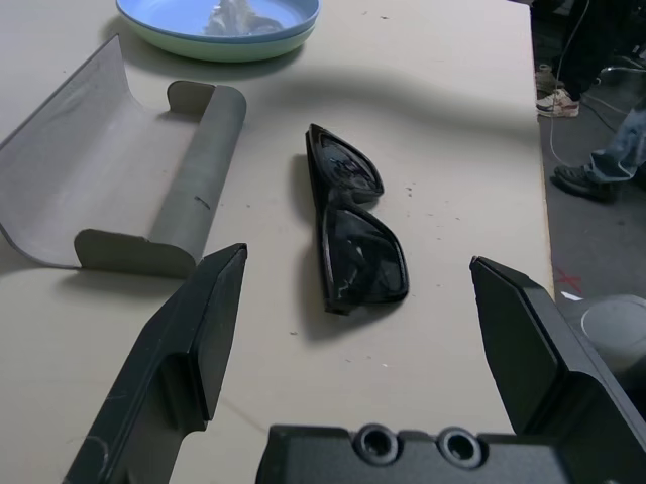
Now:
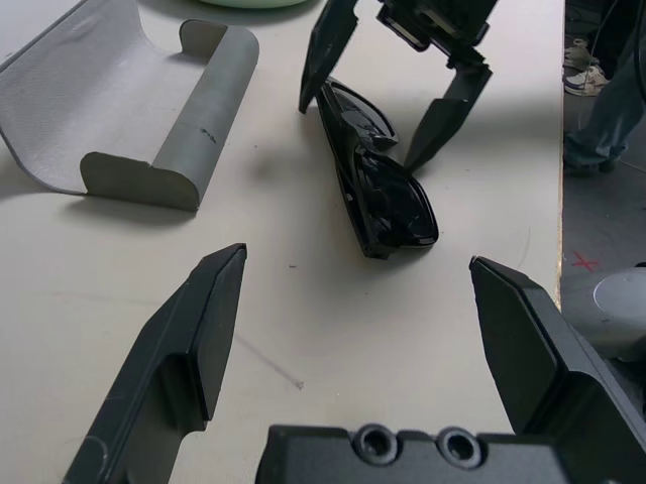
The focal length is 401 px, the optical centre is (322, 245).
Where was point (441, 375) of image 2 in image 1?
hidden
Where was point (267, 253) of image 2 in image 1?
[267, 319]
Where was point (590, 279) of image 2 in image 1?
[577, 308]
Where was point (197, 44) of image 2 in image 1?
[185, 102]
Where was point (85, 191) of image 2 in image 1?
[79, 265]
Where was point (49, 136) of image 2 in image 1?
[41, 210]
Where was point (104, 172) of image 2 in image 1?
[99, 248]
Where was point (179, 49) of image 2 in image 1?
[167, 108]
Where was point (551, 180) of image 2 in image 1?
[537, 224]
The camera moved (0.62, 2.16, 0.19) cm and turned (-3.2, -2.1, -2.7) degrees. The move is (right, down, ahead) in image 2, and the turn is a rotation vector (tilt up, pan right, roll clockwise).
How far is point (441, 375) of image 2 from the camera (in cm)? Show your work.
In image 1: hidden, so can't triangulate
Depth ≈ 18.3 cm
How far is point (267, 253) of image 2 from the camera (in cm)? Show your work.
In image 1: (267, 319)
Lens distortion: small
With the camera's turn undone = (267, 319) rotated by (3.2, 2.1, 2.7) degrees = (279, 293)
Parallax in y = 293 - 253 = 40 px
Pixels from centre = 293 - 245 = 48 px
Depth = (focal length * move down - pixels from centre * move ahead) / parallax = (401 * 2.16 - 48 * 0.19) / 40 = (866.16 - 9.12) / 40 = 857.04 / 40 = 21.4 cm
